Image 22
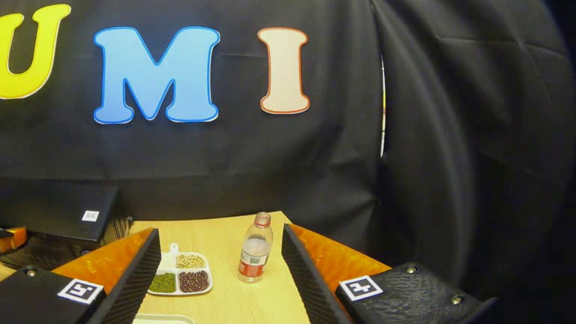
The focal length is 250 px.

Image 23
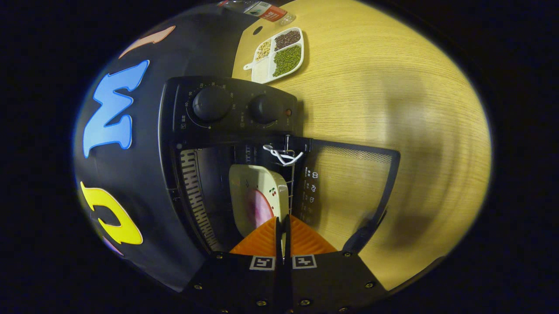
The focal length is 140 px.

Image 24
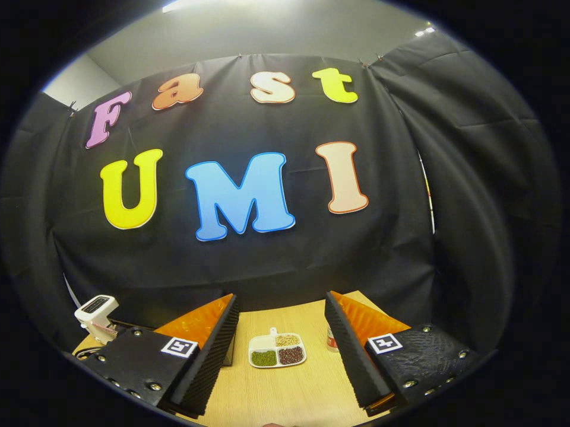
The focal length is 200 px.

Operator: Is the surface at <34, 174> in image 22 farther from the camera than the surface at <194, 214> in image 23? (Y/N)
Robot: Y
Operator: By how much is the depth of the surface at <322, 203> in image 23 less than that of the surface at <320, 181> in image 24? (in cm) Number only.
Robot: 44.1
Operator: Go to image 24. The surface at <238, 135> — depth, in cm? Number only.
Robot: 58.8
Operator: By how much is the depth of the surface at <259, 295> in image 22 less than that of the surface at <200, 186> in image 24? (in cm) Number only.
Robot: 12.4
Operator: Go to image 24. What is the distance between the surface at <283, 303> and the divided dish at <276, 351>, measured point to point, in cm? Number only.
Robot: 26.8
